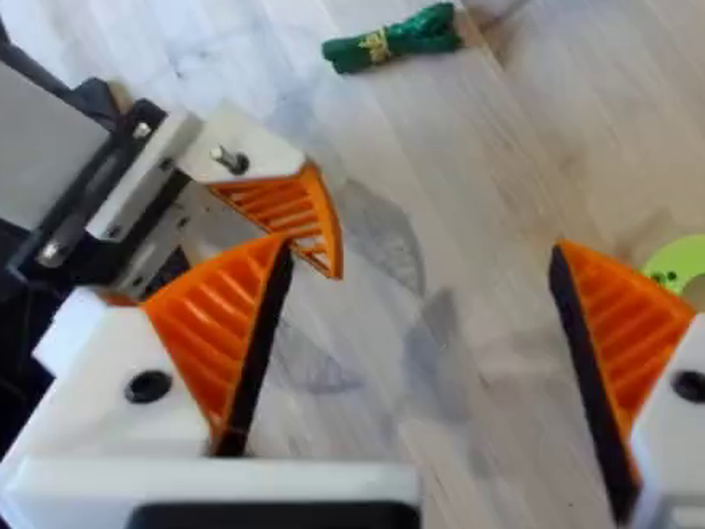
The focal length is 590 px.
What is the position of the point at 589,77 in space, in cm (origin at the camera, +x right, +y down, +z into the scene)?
(16.8, -13.3, 39.9)

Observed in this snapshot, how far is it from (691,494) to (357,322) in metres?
0.346

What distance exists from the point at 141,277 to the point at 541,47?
0.311 m

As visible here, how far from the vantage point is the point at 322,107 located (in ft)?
1.512

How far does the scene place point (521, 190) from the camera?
40.7 centimetres

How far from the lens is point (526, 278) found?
1.318 ft

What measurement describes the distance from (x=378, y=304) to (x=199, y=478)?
0.333 metres

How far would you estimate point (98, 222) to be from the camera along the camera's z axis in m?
0.276

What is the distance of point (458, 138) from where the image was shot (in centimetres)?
42.5

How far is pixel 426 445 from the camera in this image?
41.6 centimetres

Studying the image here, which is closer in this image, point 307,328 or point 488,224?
point 488,224

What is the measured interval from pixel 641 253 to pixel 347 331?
0.707ft

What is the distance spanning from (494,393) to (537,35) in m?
0.261

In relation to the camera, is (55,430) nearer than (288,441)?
Yes

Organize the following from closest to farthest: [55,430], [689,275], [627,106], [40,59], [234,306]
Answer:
[55,430] → [234,306] → [689,275] → [627,106] → [40,59]

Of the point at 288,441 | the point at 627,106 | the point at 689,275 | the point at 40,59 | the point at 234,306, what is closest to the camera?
the point at 234,306

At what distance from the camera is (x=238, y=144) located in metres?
0.279

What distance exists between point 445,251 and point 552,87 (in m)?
0.142

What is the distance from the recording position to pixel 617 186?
387 millimetres

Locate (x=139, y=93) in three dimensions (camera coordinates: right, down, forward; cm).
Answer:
(-18.0, -14.7, 51.6)

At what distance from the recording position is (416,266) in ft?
1.402

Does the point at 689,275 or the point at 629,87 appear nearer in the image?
the point at 689,275

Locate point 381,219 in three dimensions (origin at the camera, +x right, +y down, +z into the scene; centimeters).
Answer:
(2.2, -3.4, 43.9)
